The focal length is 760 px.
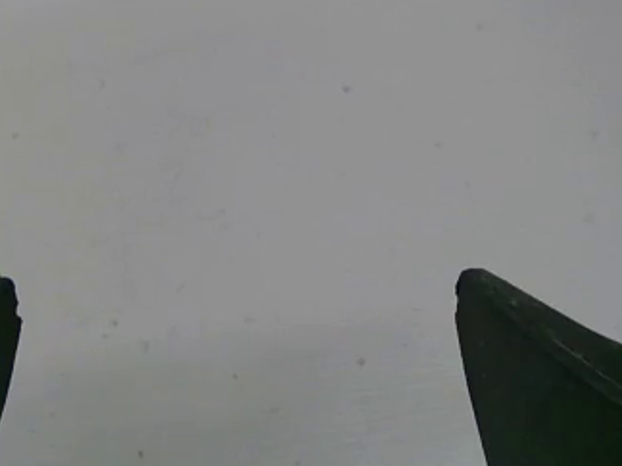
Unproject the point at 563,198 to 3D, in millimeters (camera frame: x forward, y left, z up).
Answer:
(324, -105, 15)

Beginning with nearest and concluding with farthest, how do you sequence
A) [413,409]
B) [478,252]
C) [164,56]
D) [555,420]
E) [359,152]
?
1. [555,420]
2. [413,409]
3. [478,252]
4. [359,152]
5. [164,56]

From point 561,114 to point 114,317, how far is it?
0.723ft

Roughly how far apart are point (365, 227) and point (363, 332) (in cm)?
5.2

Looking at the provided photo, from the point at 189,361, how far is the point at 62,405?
50mm

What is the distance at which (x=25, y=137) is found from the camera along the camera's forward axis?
1.258 ft

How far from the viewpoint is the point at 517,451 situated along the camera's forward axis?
11.8 cm

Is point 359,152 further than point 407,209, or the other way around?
point 359,152

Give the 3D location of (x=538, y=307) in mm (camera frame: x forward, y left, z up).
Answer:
(120, -35, -11)

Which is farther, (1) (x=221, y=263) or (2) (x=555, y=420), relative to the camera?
(1) (x=221, y=263)

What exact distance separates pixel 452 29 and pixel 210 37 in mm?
133

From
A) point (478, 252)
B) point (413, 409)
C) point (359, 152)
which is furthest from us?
point (359, 152)

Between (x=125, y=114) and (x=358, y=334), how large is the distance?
0.18 m

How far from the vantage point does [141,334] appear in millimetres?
301

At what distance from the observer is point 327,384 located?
281 millimetres

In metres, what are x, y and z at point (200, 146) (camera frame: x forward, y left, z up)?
(0.366, 0.054, 0.042)

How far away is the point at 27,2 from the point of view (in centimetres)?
46.4

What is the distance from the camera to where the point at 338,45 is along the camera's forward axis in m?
0.40

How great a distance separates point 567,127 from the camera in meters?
0.35

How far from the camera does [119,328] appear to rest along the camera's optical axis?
30.4 cm

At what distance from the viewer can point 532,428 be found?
11.1 cm

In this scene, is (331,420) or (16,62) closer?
(331,420)

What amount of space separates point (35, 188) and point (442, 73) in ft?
0.68
